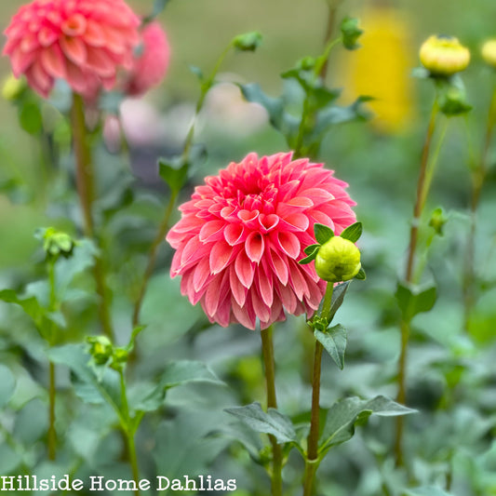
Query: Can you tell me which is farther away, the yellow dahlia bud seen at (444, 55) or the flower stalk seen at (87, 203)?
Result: the flower stalk
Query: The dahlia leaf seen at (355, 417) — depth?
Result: 25.0 in
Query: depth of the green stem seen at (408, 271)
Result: 30.8 in
